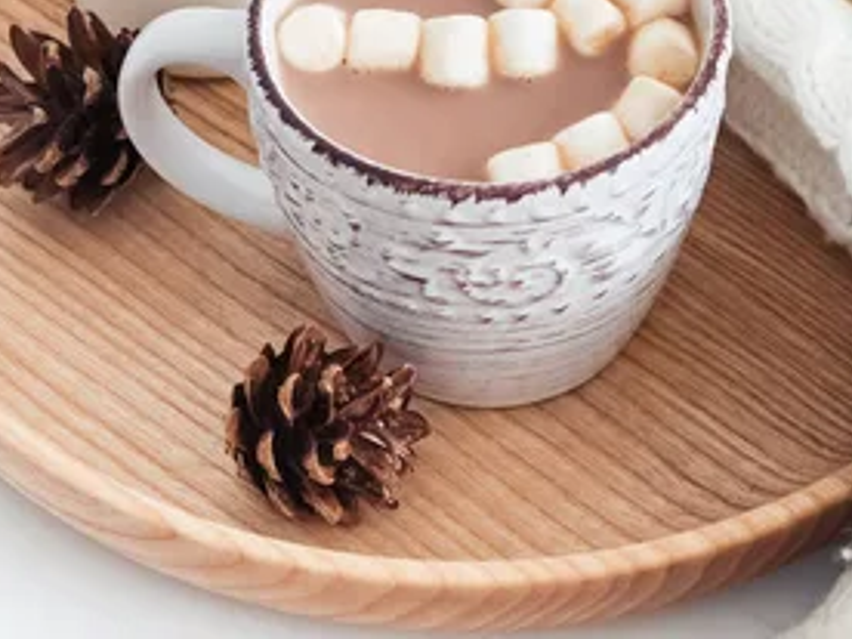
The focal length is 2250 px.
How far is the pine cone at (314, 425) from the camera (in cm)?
58.0
